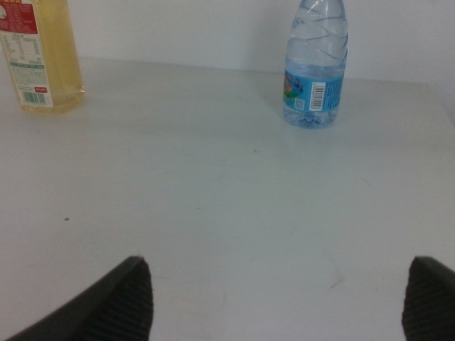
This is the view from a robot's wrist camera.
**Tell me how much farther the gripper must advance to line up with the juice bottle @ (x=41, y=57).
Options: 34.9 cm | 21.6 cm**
34.9 cm

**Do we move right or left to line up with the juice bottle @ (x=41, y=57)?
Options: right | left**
left

